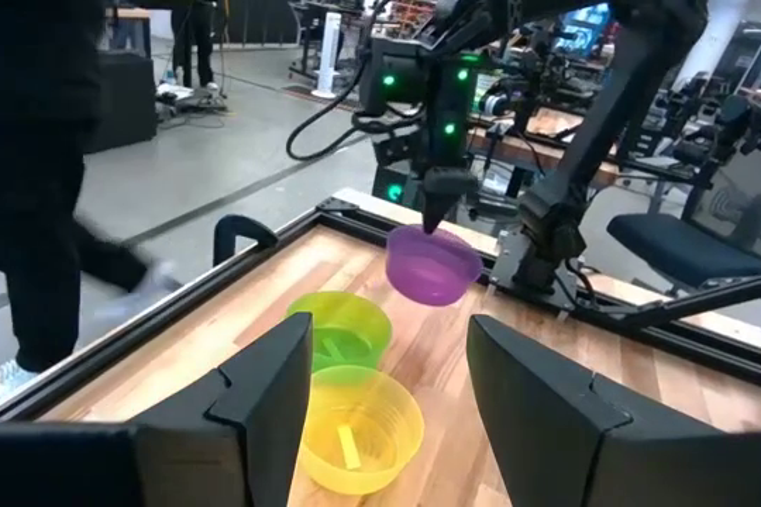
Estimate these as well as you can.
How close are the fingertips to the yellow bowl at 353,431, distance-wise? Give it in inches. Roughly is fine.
roughly 14 in
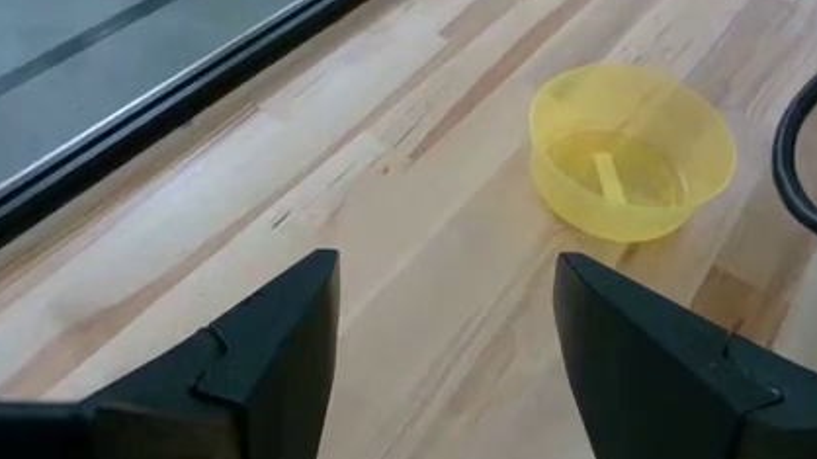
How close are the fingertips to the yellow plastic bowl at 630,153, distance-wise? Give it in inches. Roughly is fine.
roughly 13 in
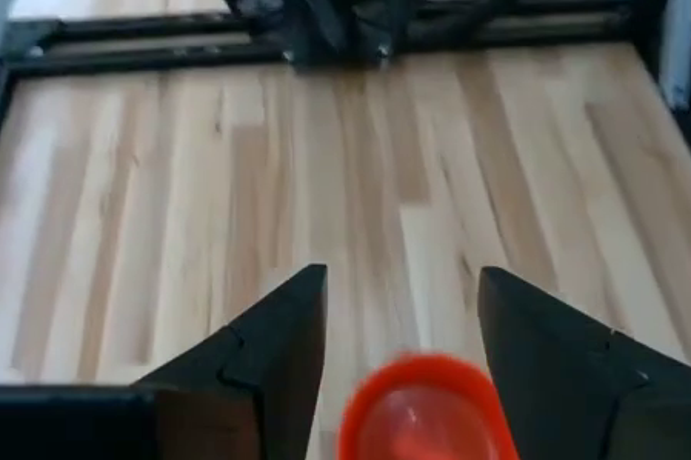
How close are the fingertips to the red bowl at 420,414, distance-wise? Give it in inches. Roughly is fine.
roughly 11 in
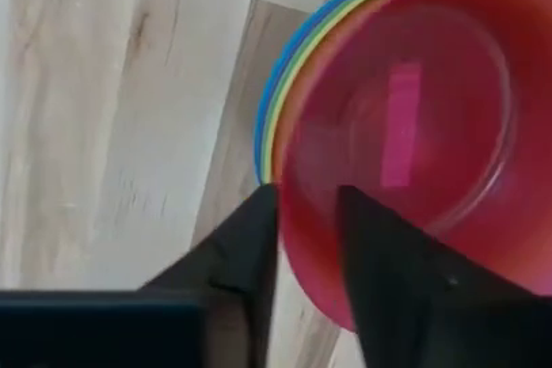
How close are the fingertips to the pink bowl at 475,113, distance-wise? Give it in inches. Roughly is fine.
roughly 3 in
